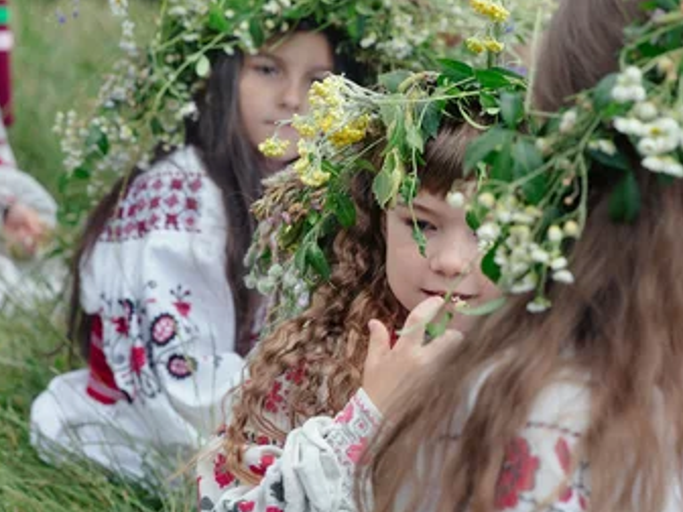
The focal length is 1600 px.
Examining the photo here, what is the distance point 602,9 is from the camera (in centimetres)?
185

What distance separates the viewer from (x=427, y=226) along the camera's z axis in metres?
2.48

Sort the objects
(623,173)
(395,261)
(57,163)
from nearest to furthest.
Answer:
(623,173) → (395,261) → (57,163)

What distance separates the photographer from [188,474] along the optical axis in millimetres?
3244

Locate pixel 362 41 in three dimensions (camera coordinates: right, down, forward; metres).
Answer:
(0.05, -0.46, 3.44)

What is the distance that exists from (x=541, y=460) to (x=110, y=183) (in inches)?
85.7

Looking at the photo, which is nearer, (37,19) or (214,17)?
(214,17)

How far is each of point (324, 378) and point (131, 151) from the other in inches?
55.4

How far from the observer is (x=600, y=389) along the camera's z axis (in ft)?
6.09

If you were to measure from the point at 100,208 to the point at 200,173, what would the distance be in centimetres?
29

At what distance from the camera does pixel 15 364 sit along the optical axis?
3926 mm

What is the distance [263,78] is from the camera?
3.59m

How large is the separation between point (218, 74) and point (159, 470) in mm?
897

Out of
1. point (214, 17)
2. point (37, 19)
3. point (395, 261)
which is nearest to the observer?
point (395, 261)

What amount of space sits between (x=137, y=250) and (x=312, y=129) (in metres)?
1.19

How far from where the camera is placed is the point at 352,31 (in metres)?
3.44

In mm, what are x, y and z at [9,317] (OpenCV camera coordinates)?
(-874, 163, 4253)

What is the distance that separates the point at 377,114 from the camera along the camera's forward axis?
240 cm

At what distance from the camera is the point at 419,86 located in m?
2.50

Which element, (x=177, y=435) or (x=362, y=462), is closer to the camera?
(x=362, y=462)

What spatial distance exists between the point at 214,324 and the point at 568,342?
1680mm

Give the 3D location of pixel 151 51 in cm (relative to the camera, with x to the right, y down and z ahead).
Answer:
(-42, -45, 352)

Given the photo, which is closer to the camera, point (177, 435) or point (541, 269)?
point (541, 269)
